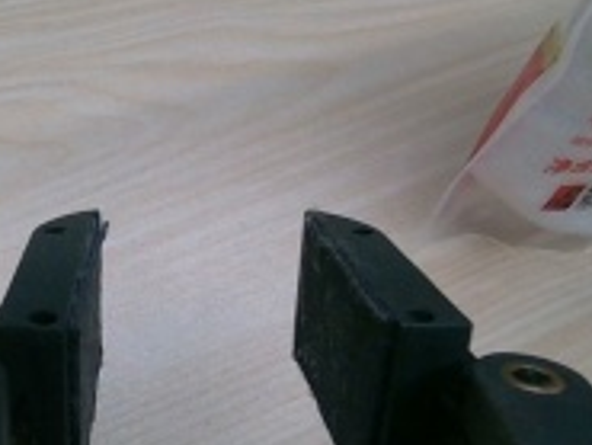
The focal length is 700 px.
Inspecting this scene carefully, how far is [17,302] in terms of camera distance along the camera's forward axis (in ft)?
0.257

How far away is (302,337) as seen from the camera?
0.117 metres

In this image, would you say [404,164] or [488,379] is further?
[404,164]

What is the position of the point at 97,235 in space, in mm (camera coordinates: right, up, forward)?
(-30, -2, 103)

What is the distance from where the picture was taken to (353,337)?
3.59 inches

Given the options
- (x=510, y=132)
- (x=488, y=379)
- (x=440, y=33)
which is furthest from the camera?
(x=440, y=33)

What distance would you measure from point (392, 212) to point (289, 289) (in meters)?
0.043

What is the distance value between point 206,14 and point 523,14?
0.126 metres

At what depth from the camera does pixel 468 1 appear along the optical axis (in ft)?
0.930

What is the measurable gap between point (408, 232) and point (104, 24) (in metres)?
0.113

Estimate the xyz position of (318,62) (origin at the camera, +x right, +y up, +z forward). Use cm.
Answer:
(0.6, 5.2, 23.4)

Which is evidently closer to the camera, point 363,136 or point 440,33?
point 363,136

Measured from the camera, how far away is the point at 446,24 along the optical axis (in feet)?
0.886

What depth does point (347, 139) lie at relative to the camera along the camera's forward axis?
21.5 cm

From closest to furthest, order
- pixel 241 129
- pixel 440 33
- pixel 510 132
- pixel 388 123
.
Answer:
pixel 510 132 → pixel 241 129 → pixel 388 123 → pixel 440 33

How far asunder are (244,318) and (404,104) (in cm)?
10.2

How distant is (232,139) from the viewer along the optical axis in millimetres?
201

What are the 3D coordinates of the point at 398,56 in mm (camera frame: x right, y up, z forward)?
(33, 56, 249)

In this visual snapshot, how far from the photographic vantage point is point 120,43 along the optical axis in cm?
21.2

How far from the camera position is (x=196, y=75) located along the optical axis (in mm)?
214

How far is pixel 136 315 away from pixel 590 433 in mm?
107

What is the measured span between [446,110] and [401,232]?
58 millimetres

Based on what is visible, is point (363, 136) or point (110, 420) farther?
point (363, 136)
